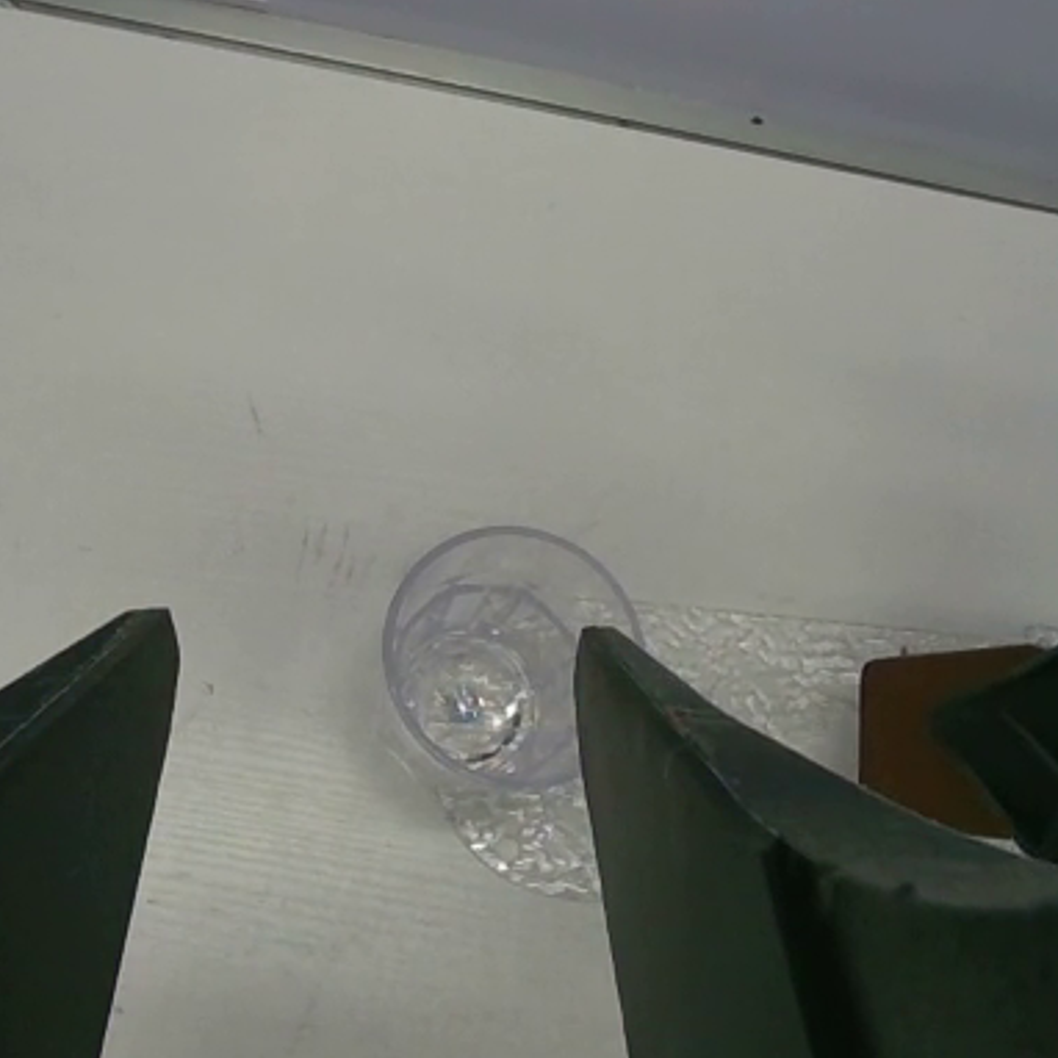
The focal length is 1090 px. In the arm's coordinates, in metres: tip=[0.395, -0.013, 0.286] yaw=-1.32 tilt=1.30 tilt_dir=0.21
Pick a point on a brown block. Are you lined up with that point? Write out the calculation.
Brown block: at (907, 768)
Going straight down, the gripper lands at: (288, 856)
Offset right in the picture ≈ 0.212 m
Offset up in the picture ≈ 0.028 m
Picture right, in the arm's axes = (cos(yaw), sin(yaw)) = (cos(-1.32), sin(-1.32)) = (0.248, -0.969)
Picture up, in the arm's axes = (-sin(yaw), cos(yaw)) = (0.969, 0.248)
Move = offset right * picture right + offset up * picture up = 0.212 * (0.248, -0.969) + 0.028 * (0.969, 0.248) = (0.080, -0.198) m
Target = tip + move = (0.395, -0.013) + (0.080, -0.198) = (0.475, -0.211) m
Distance to move = sqrt(0.080^2 + (-0.198)^2) = 0.214 m
Lined up (within 0.02 m)? 0.214 >= 0.02, so no
